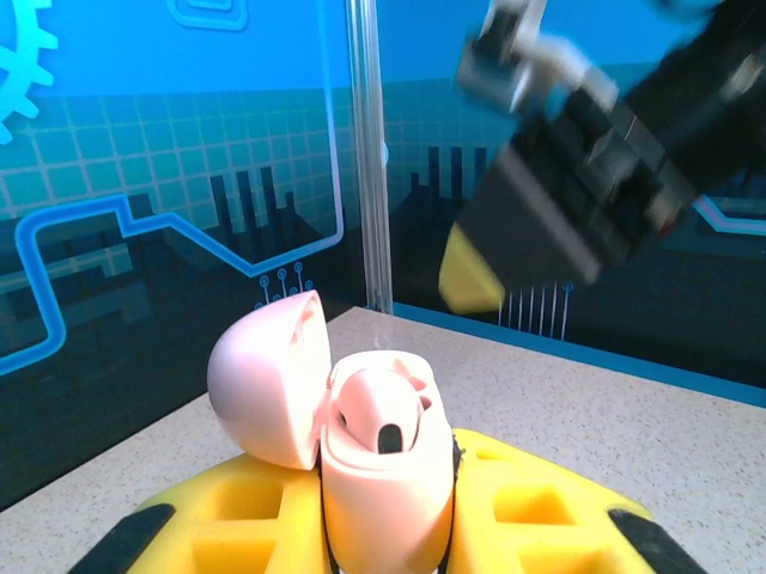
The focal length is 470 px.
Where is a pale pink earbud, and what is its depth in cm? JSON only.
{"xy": [378, 405], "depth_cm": 6.9}
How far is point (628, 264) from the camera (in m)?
0.666
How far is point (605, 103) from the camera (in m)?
0.169
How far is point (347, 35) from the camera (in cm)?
77.6
